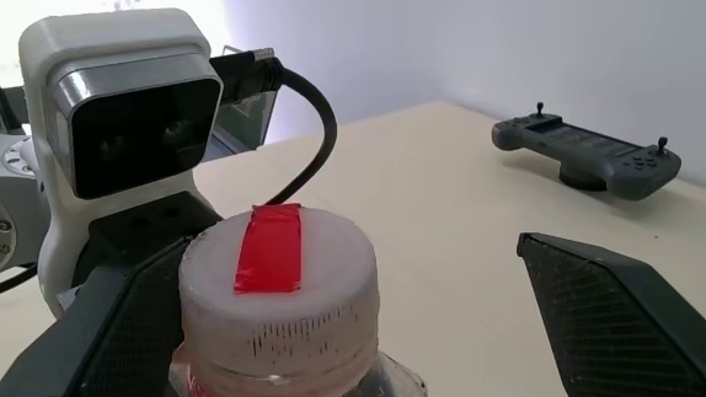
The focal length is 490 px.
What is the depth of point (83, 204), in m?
0.152
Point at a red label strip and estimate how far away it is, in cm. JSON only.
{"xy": [269, 259], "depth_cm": 9.1}
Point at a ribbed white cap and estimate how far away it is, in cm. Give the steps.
Location: (269, 352)
Edges: (183, 318), (378, 301)
Size in the image = √((378 − 183)² + (318 − 301)²) = 196 px
Actual size ≈ 3.7 cm
Distance from the camera = focal length × actual size / size in the image = 490 × 3.7 / 196 = 9.2 cm
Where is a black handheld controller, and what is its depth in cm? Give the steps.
Location: (598, 162)
Edges: (494, 128), (673, 177)
Size in the image = √((673 − 494)² + (177 − 128)²) = 186 px
Actual size ≈ 21.1 cm
Distance from the camera = focal length × actual size / size in the image = 490 × 21.1 / 186 = 55.6 cm
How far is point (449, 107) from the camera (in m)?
0.869
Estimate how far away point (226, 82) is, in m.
0.153
